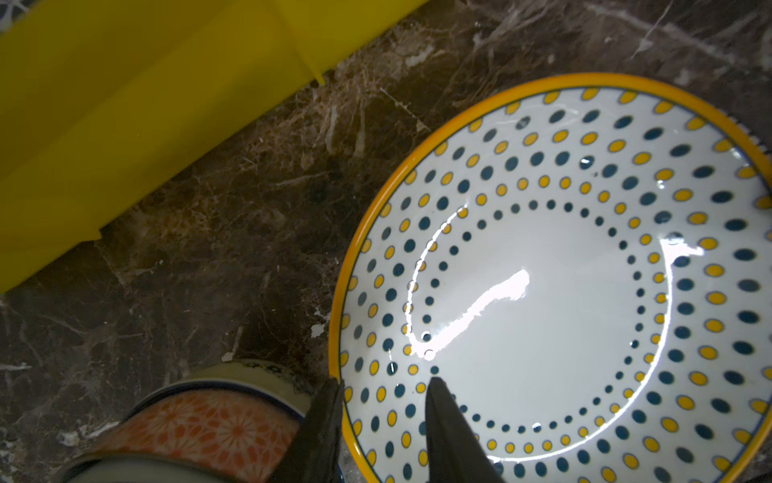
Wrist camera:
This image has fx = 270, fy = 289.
[request] Would shoving the dotted plate near column 556, row 272 rightward bring it closer to the middle of the picture?
[reply] no
[request] If the dotted plate near column 556, row 272 were pushed to the right in the image, would it end up nearer the photo's centre?
[reply] no
